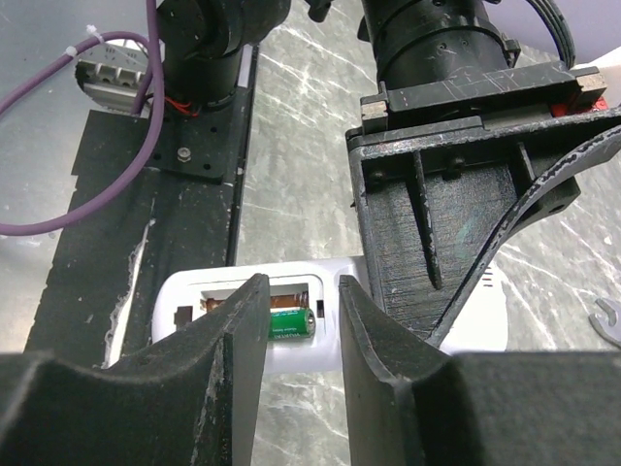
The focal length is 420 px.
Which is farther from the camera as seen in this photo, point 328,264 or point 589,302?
point 589,302

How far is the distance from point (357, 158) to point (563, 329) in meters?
0.371

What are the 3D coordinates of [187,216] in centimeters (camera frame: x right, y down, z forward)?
(-9.9, -1.4, 34.0)

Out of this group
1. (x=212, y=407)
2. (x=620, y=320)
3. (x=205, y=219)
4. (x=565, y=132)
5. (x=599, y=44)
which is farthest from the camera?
(x=599, y=44)

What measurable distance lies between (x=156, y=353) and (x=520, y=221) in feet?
0.533

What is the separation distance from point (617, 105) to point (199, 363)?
19.2cm

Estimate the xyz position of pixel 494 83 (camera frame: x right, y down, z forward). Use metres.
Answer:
(0.068, -0.055, 0.153)

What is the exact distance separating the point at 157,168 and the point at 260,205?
0.089 metres

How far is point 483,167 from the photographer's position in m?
0.158

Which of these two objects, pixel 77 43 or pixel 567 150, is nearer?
pixel 567 150

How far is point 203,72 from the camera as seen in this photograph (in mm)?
338

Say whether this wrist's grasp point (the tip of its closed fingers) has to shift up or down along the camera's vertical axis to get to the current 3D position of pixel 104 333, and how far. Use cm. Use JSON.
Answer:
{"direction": "down", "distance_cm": 4.9}

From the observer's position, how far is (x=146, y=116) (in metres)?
0.367

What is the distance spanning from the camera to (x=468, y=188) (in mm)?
157

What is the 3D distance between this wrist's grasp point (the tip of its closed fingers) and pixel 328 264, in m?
0.027

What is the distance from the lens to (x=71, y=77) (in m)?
0.359

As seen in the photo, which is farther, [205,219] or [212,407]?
[205,219]

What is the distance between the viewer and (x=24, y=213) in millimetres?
301

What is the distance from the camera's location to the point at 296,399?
0.307 metres

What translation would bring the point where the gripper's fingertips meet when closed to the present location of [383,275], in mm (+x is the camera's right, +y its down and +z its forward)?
(30, -3, 3)

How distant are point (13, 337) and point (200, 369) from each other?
0.865ft

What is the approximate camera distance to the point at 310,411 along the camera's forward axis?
0.307m

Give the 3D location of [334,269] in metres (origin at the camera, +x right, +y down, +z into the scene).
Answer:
(0.010, 0.015, 0.171)

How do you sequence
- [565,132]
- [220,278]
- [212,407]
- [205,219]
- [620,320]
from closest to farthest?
[212,407] < [565,132] < [220,278] < [205,219] < [620,320]

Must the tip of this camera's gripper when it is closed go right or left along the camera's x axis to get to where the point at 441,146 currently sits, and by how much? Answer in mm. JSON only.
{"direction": "right", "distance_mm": 50}

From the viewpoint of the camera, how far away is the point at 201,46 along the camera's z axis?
0.295 meters

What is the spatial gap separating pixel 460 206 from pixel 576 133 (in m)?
0.048
